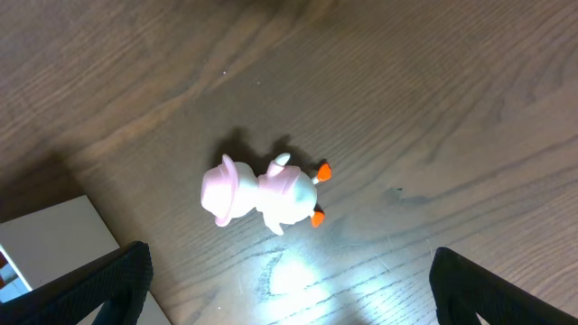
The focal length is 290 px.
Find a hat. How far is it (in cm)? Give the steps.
Pixel: (221, 177)
Opposite edges: (213, 214), (227, 155)
Span in pixels = √((227 − 213)² + (214 − 155)²) = 61 px
Real span ≈ 5.4 cm
Depth = focal length × real span ÷ span in pixels = 290 × 5.4 ÷ 61 = 25.7 cm
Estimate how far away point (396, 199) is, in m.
0.300
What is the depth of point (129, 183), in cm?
30.9
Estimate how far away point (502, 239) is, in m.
0.300
